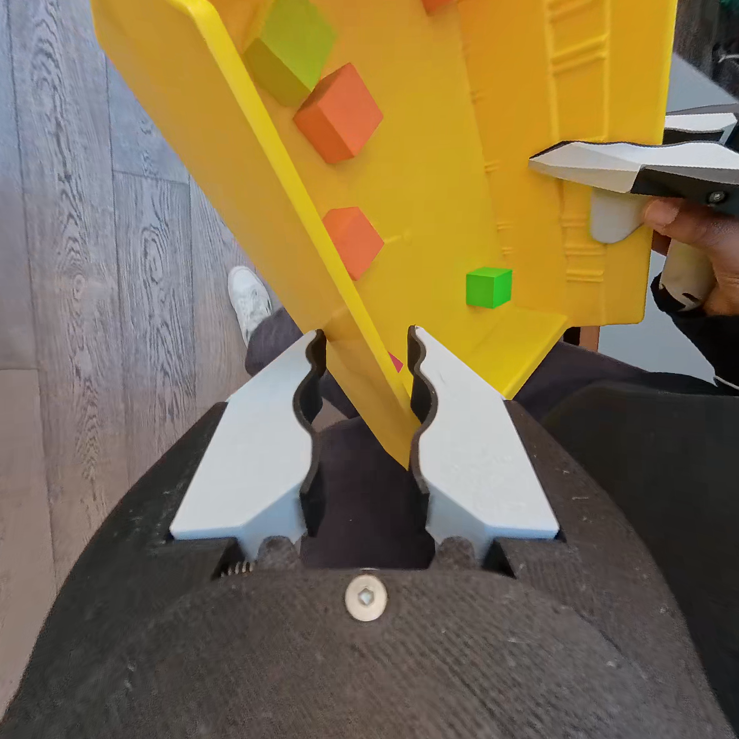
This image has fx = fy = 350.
How far away from the viewer does the point at (672,67) sit?
Depth: 55.9 centimetres.
How far away from the viewer does the point at (694,117) sit?
Depth: 19.7 centimetres.
How far away from the viewer does the point at (381,21) sit?
Depth: 16.7 centimetres.
How far away from the viewer does the point at (472,645) sit?
Depth: 4.6 centimetres.
How far away from the viewer does the point at (629,266) sit?
Depth: 23.5 centimetres.
